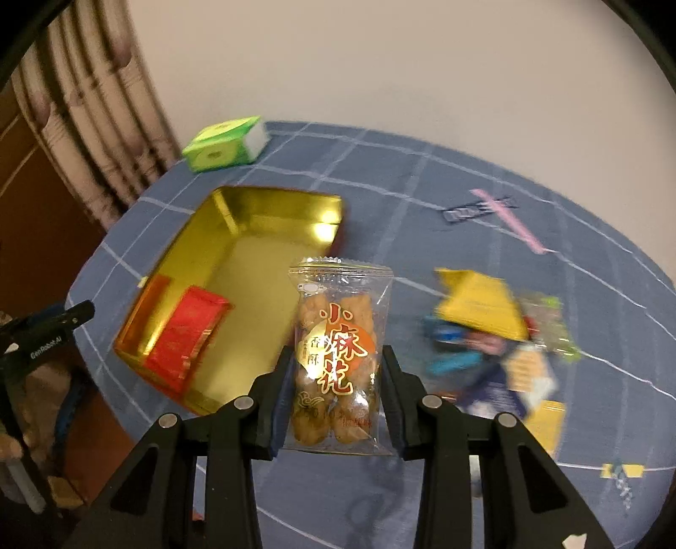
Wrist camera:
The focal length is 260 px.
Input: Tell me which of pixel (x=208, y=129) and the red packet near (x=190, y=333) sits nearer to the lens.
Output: The red packet near (x=190, y=333) is the nearer one.
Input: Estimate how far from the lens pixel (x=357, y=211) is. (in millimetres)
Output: 313 millimetres or so.
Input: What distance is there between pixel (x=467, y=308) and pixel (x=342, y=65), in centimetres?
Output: Straight line: 45.0 centimetres.
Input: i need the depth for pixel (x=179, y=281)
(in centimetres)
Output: The camera is 27.1 centimetres from pixel (x=179, y=281).
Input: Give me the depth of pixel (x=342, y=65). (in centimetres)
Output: Somewhere near 34.0 centimetres.
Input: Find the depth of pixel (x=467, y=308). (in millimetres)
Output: Around 187 millimetres.
